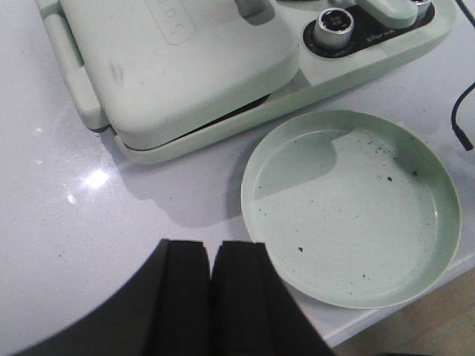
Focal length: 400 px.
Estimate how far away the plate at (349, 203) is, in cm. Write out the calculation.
Actual size ≈ 18.4 cm
Opposite edges: (242, 209), (459, 209)
Size in the image = 459 - 242 = 217 px
Depth = focal length × actual size / size in the image = 400 × 18.4 / 217 = 33.9 cm
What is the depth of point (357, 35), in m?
0.375
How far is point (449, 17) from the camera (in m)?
0.384
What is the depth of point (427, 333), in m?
1.083
